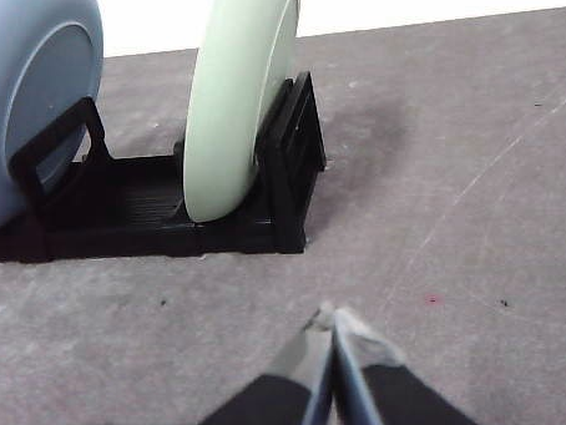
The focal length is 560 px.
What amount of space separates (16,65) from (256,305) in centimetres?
19.5

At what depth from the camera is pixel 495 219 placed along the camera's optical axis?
34.7cm

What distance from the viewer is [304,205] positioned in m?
0.389

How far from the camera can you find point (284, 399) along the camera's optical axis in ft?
0.288

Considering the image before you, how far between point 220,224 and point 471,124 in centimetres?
23.6

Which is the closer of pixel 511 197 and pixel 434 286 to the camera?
pixel 434 286

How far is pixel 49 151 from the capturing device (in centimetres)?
40.5

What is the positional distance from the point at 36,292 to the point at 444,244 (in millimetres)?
262

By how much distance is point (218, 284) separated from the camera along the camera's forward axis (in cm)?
35.0

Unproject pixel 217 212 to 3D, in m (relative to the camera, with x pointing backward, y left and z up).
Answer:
(-0.343, 0.039, 0.000)

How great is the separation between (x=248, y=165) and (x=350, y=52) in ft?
1.262

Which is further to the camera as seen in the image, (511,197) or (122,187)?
(122,187)

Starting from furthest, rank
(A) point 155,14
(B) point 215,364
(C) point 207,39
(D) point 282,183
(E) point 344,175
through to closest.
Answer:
(A) point 155,14 → (E) point 344,175 → (D) point 282,183 → (B) point 215,364 → (C) point 207,39

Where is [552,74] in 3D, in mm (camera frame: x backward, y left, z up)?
(-512, -254, 131)

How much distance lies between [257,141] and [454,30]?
0.442m

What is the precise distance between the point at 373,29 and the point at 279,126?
0.452 meters

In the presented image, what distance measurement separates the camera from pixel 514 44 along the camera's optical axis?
59.4 cm

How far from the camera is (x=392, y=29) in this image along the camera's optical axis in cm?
71.2

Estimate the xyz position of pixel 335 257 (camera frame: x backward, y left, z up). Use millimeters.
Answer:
(-349, -33, -28)

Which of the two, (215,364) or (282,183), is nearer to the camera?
(215,364)

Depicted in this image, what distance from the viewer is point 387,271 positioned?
0.329 metres

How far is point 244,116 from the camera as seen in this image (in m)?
0.295

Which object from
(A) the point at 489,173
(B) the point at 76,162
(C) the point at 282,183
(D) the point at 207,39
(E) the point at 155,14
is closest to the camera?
(D) the point at 207,39
